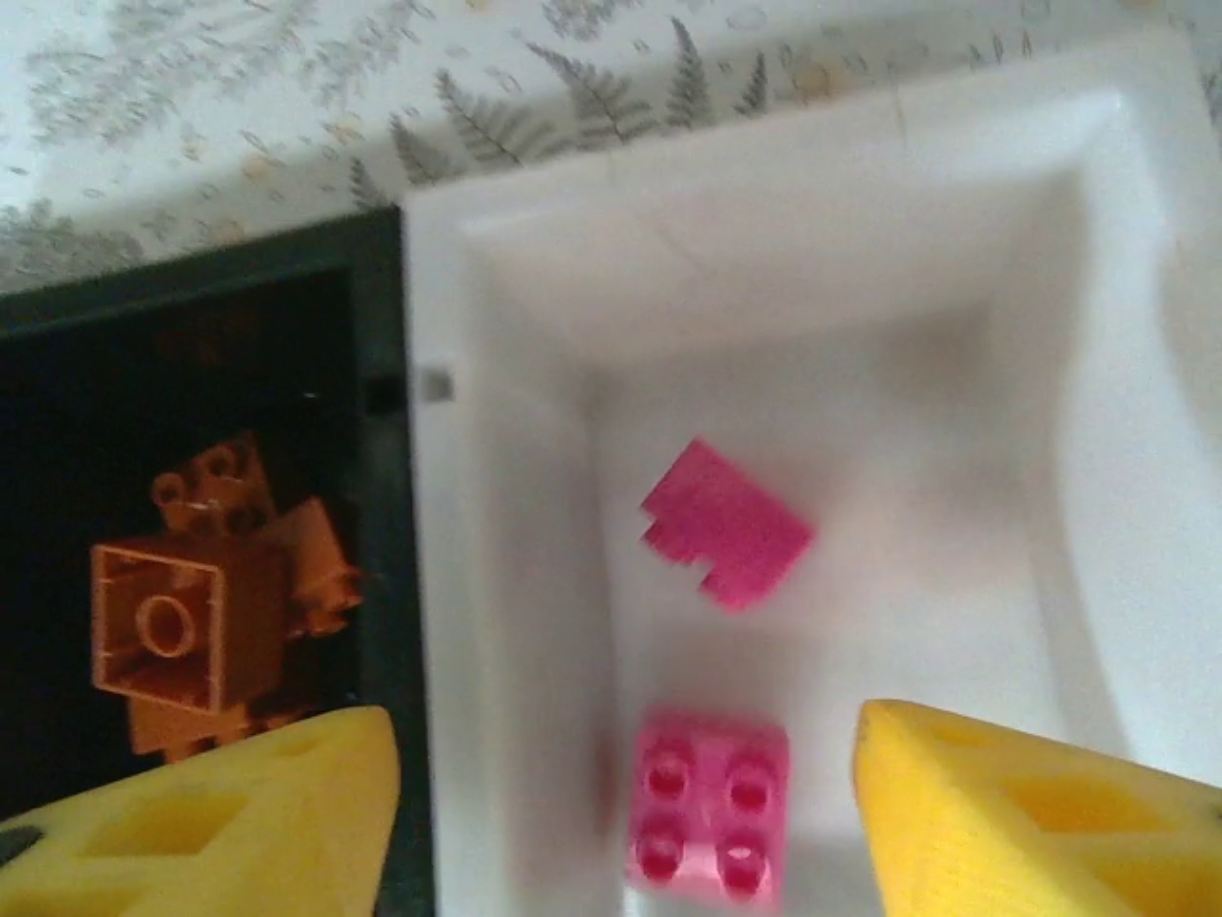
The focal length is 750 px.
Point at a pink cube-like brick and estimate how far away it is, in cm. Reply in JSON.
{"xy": [711, 782], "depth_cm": 14.4}
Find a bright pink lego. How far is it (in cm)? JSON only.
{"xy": [711, 514], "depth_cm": 15.4}
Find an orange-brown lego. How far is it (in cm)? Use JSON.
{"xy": [188, 610], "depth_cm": 15.3}
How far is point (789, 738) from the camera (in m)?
0.172
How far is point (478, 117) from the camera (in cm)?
22.1
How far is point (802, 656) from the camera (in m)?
0.174
